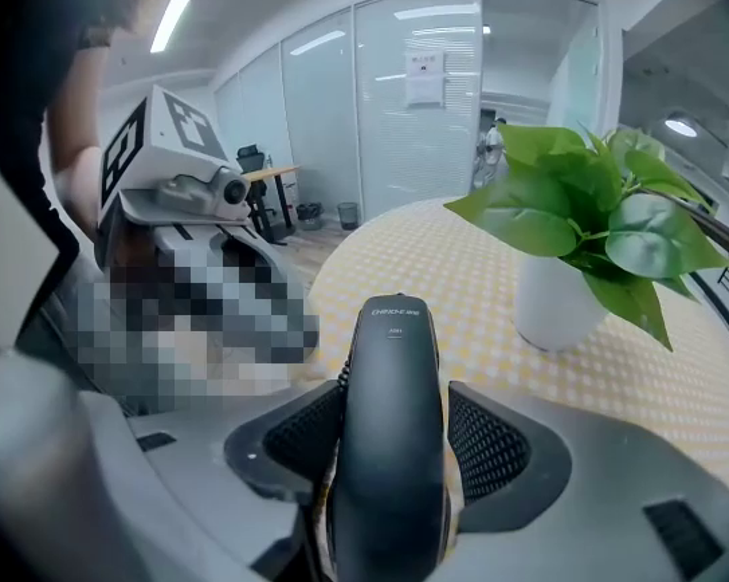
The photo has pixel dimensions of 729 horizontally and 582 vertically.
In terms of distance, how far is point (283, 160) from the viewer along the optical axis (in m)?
2.32

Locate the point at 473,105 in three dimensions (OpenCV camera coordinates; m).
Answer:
(0.762, -1.384, 1.018)

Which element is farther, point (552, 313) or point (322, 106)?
point (322, 106)

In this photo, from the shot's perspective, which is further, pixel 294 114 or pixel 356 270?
pixel 294 114

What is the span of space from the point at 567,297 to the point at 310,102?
2.65 m

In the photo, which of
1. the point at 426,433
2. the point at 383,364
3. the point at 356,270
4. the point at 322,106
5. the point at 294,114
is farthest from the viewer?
the point at 294,114

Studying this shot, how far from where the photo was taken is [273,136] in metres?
2.17

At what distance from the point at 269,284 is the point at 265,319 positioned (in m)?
0.04

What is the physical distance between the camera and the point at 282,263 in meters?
0.16

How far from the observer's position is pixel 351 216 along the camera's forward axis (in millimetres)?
2127

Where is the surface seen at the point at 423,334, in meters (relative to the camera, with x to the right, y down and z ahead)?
(0.033, 0.025, 0.110)

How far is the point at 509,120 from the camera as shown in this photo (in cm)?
235.4

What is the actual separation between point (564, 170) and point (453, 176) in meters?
1.75

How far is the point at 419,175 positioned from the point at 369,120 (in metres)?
0.70

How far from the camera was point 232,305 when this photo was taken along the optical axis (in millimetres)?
93

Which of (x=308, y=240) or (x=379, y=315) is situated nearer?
(x=379, y=315)

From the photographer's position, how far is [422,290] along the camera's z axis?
23.2 centimetres

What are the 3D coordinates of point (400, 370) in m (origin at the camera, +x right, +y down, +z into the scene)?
(0.018, 0.041, 0.098)

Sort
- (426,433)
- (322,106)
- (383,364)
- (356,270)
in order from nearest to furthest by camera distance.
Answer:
1. (426,433)
2. (383,364)
3. (356,270)
4. (322,106)

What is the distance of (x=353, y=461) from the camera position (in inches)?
2.87

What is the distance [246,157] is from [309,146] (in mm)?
920

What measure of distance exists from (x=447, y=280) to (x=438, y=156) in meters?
1.69

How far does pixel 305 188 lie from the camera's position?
241.1cm
